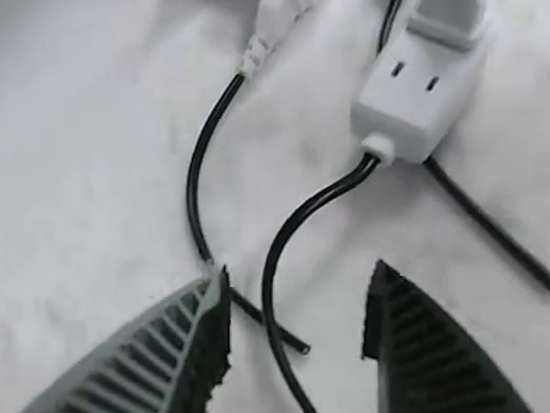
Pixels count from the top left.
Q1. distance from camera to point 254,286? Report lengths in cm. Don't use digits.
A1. Twenty-one centimetres.

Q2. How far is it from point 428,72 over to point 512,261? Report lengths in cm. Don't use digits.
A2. Six centimetres.

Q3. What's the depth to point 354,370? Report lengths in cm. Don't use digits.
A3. Nineteen centimetres.

